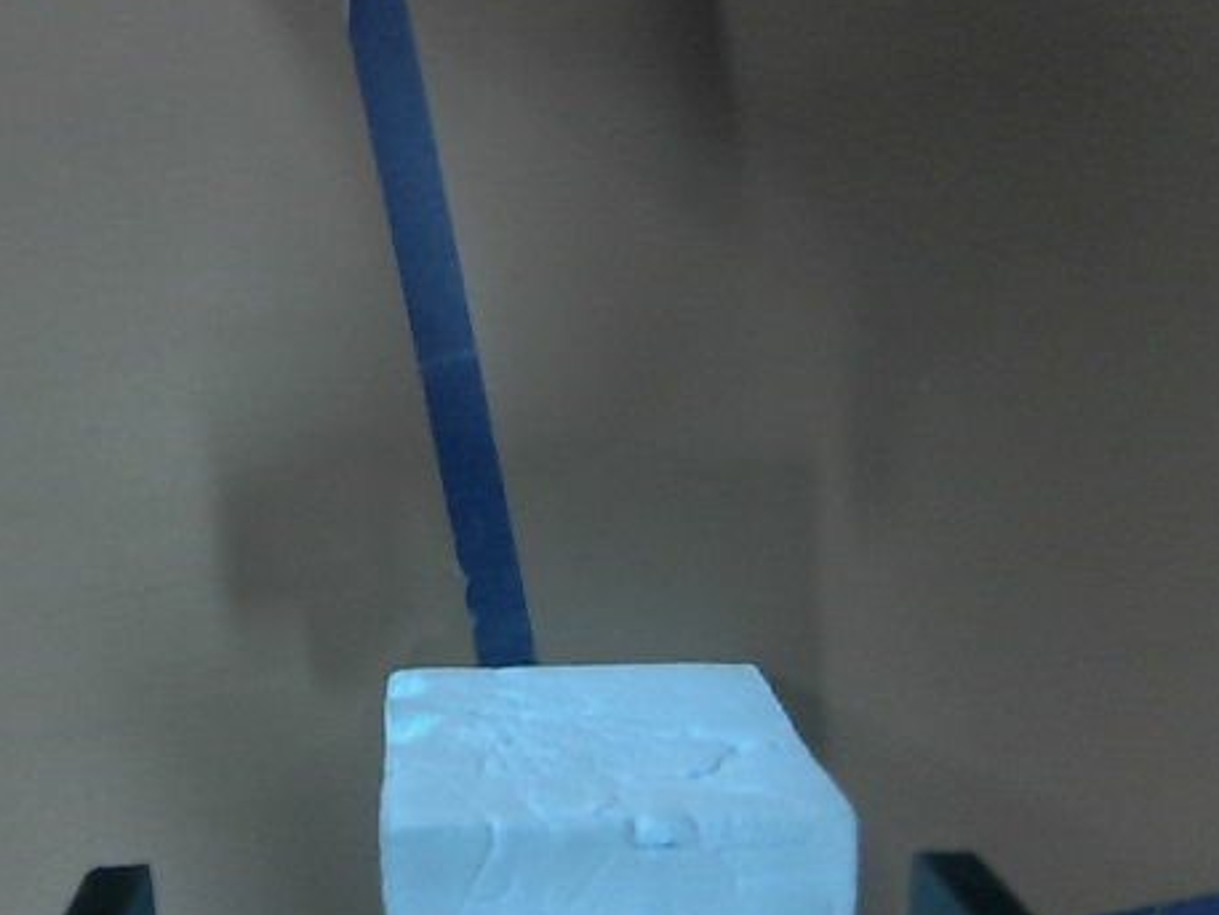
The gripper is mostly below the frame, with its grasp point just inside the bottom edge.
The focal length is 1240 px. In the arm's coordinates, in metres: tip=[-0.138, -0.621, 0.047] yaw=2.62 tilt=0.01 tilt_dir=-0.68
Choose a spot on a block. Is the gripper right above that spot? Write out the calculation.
Block: pixel (609, 862)
Going straight down, the gripper lands at: (524, 885)
Offset right in the image ≈ 0.010 m
Offset up in the image ≈ 0.008 m
Image right, in the arm's axes = (cos(yaw), sin(yaw)) = (cos(2.62), sin(2.62)) = (-0.867, 0.498)
Image up, in the arm's axes = (-sin(yaw), cos(yaw)) = (-0.498, -0.867)
Move = offset right · image right + offset up · image up = 0.010 · (-0.867, 0.498) + 0.008 · (-0.498, -0.867) = (-0.013, -0.002) m
New position = tip + move = (-0.138, -0.621) + (-0.013, -0.002) = (-0.151, -0.623) m
Distance to move = √((-0.013)² + (-0.002)²) = 0.013 m
Lined up (within 0.02 m)? 0.013 < 0.02, so yes
